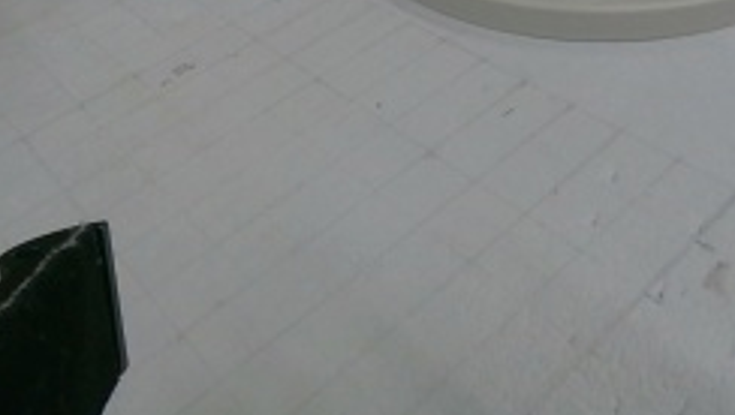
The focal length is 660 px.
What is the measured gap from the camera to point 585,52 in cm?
23.7

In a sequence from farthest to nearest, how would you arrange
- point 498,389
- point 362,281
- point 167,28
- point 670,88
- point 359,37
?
point 167,28 → point 359,37 → point 670,88 → point 362,281 → point 498,389

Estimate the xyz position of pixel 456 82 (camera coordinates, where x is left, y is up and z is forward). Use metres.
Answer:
(-0.032, 0.044, 0.234)

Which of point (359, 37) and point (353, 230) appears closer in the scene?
point (353, 230)

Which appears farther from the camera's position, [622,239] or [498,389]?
[622,239]

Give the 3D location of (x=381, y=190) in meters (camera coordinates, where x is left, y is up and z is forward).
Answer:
(-0.004, 0.005, 0.203)

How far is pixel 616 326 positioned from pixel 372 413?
0.064 metres

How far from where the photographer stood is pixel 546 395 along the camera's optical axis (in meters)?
0.152

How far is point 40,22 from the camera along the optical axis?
296 millimetres

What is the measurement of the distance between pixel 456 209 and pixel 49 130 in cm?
15.4

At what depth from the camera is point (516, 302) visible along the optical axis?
170 millimetres

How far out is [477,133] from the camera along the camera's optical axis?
0.215 m

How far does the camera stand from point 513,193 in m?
0.196

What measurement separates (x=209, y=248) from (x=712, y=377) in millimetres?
137

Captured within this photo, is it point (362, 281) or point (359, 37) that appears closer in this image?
point (362, 281)

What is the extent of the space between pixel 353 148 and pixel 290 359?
0.257ft

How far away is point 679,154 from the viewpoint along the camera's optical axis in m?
0.199

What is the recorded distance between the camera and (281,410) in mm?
157

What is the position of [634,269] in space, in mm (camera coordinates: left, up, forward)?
(-70, -16, 173)

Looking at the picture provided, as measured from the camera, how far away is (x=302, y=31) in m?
0.266

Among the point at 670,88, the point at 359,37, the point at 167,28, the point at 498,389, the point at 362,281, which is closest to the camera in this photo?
the point at 498,389

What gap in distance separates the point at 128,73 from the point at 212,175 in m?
0.077

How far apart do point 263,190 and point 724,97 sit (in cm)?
15.2
